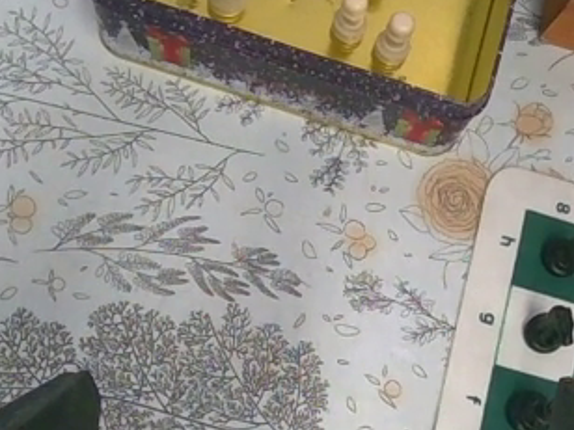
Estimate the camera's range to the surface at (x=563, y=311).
Approximately 324 mm.
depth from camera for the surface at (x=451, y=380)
Approximately 339 mm.
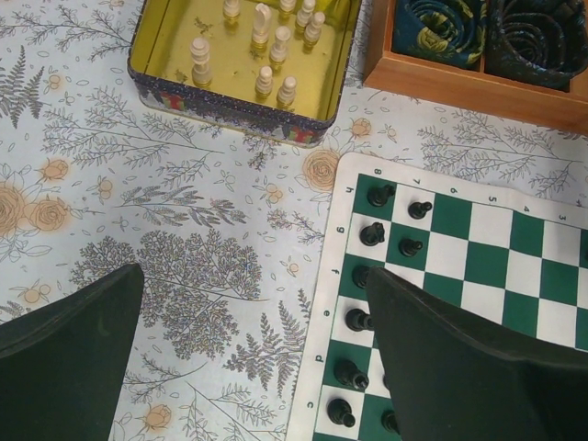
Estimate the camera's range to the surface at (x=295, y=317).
Approximately 331 mm.
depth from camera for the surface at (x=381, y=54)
Approximately 339 mm.
